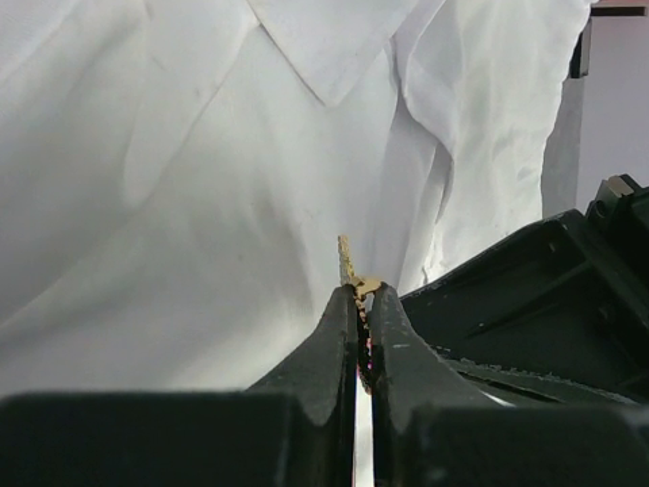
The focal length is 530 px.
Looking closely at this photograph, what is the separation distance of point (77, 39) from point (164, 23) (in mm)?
23

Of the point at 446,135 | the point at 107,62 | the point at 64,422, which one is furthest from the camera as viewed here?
the point at 446,135

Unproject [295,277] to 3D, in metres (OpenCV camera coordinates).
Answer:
(-0.010, 0.012, 0.191)

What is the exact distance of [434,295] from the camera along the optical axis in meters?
0.192

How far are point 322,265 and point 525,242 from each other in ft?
0.252

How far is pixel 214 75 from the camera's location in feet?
0.480

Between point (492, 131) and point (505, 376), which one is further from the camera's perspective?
point (492, 131)

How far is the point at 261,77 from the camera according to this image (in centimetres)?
16.3

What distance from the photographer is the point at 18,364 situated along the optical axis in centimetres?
11.3

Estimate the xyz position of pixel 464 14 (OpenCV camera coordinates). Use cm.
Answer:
(8.0, -13.1, 29.3)

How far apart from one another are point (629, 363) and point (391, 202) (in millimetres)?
120

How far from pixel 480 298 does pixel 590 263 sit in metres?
0.039

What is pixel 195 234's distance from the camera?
150 millimetres

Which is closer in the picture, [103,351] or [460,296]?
[103,351]

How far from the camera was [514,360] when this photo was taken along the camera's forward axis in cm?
17.0

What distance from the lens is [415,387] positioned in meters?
0.080

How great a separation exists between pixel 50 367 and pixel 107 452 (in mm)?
98

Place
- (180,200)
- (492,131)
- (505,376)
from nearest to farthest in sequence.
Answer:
1. (180,200)
2. (505,376)
3. (492,131)

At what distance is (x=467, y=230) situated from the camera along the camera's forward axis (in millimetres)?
336

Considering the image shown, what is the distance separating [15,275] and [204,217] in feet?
0.169

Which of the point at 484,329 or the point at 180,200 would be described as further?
the point at 484,329

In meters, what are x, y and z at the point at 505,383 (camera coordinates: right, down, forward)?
(0.058, 0.045, 0.167)

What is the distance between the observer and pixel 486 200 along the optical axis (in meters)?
0.364
